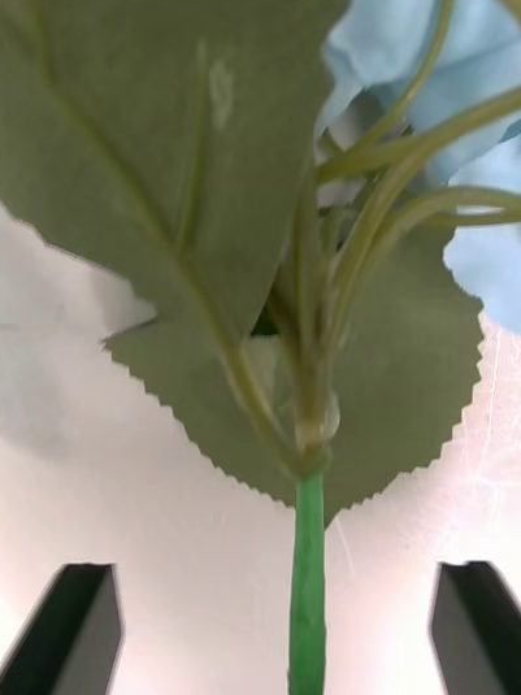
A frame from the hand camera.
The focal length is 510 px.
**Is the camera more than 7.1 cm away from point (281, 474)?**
yes

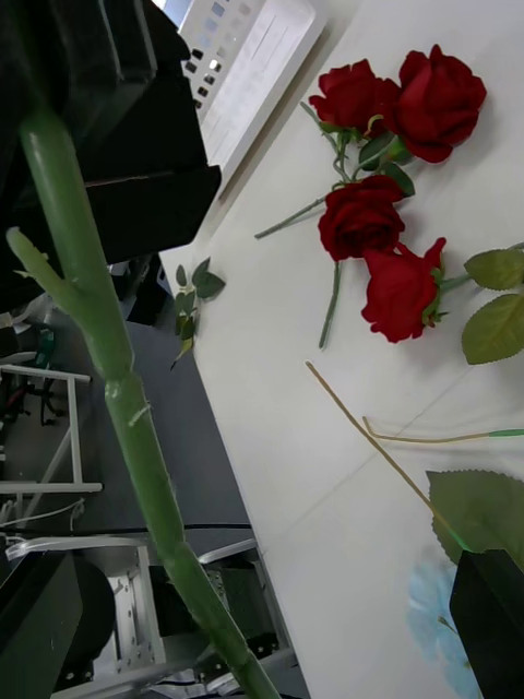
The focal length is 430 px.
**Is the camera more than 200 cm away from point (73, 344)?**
yes

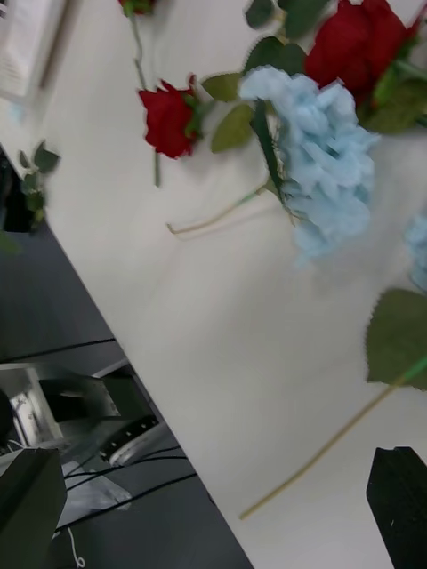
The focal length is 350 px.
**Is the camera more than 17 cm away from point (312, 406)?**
yes

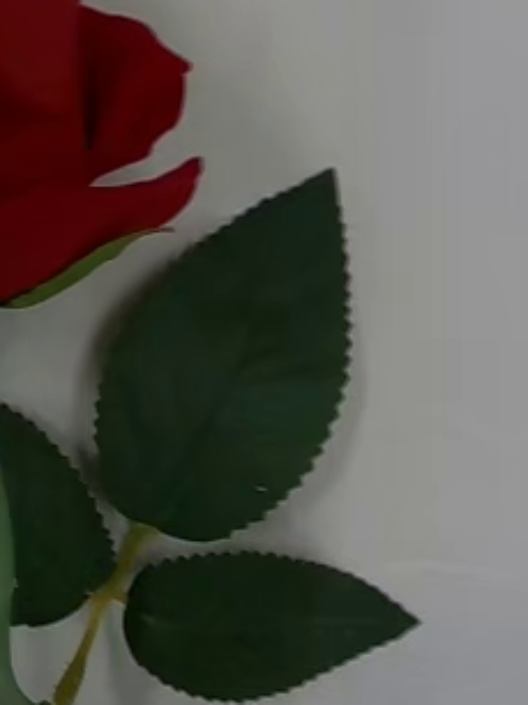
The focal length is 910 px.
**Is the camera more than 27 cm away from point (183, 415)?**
no

